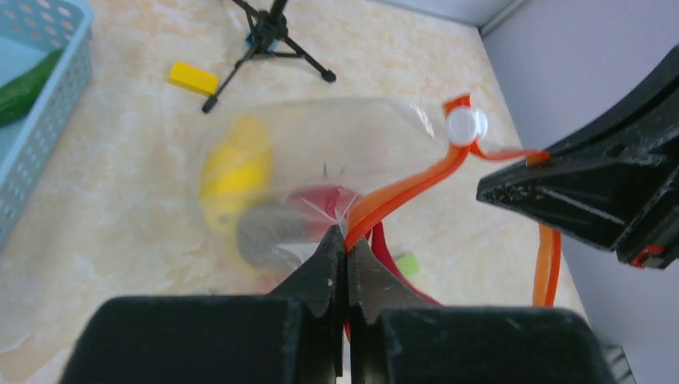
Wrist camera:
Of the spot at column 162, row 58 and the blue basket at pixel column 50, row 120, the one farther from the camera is the spot at column 162, row 58.
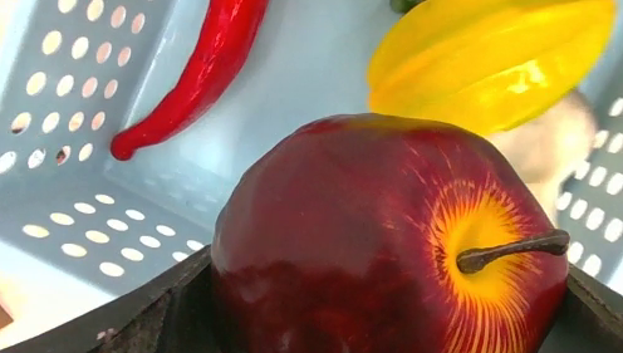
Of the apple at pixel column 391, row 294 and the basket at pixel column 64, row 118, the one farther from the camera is the basket.
